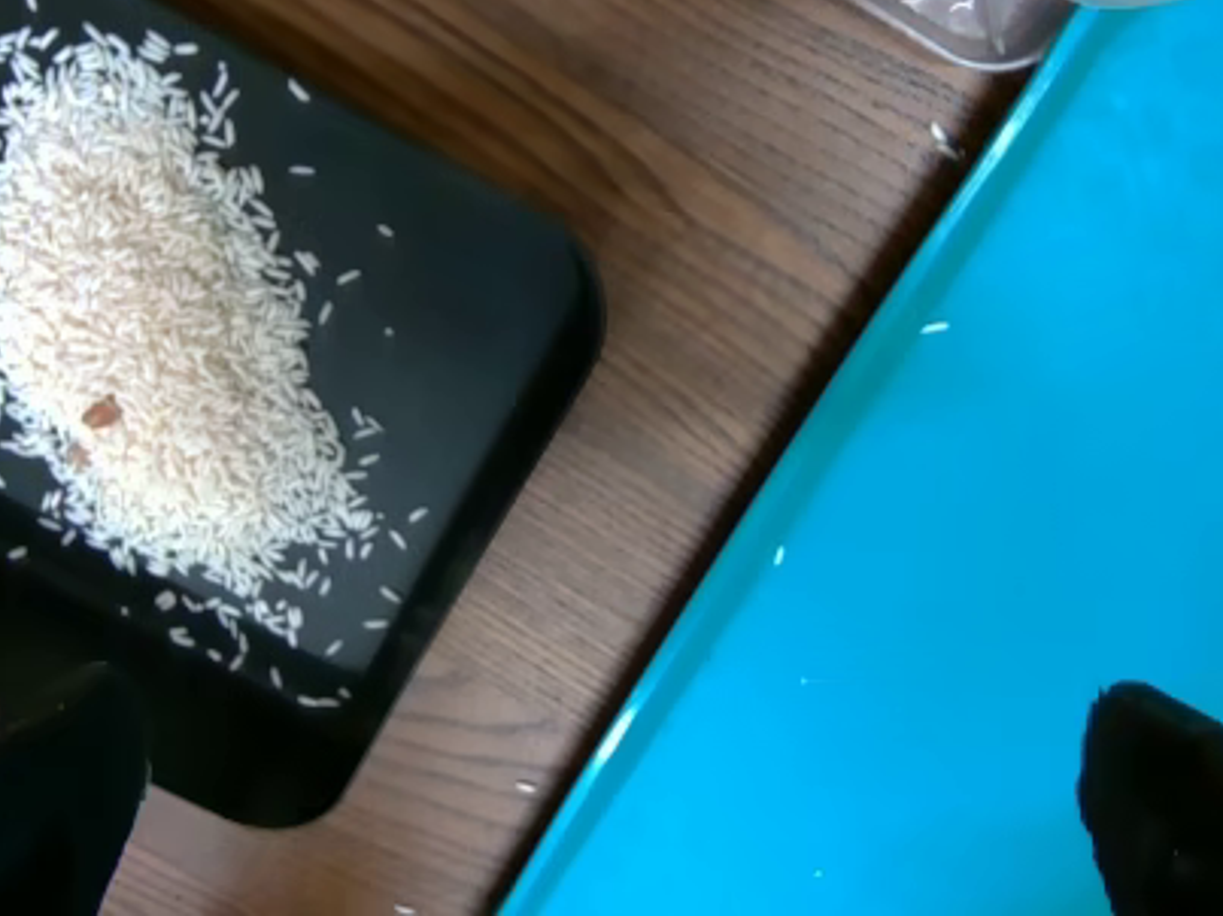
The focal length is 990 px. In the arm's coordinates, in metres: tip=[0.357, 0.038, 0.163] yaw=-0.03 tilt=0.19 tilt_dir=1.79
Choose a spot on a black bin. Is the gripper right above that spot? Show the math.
Black bin: at (465, 341)
Where the gripper would land: (644, 325)
Offset right in the picture ≈ -0.048 m
Offset up in the picture ≈ -0.005 m
Picture right, in the arm's axes = (cos(yaw), sin(yaw)) = (cos(-0.03), sin(-0.03)) = (1.000, -0.030)
Picture up, in the arm's axes = (-sin(yaw), cos(yaw)) = (0.030, 1.000)
Move = offset right · picture right + offset up · picture up = -0.048 · (1.000, -0.030) + (-0.005) · (0.030, 1.000) = (-0.048, -0.004) m
New position = tip + move = (0.357, 0.038) + (-0.048, -0.004) = (0.309, 0.034) m
Length of the move = √((-0.048)² + (-0.004)²) = 0.048 m
Lined up (within 0.02 m)? 0.048 ≥ 0.02, so no
